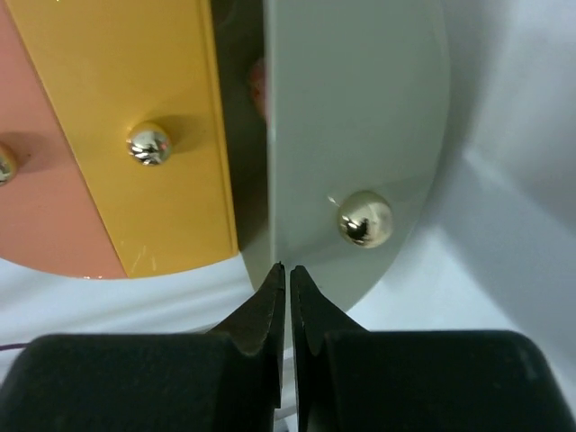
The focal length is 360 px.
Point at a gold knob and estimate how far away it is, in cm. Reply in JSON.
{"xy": [9, 166], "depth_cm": 16.7}
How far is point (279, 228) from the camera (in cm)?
13.8
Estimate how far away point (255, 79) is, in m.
0.20
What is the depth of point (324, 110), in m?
0.11
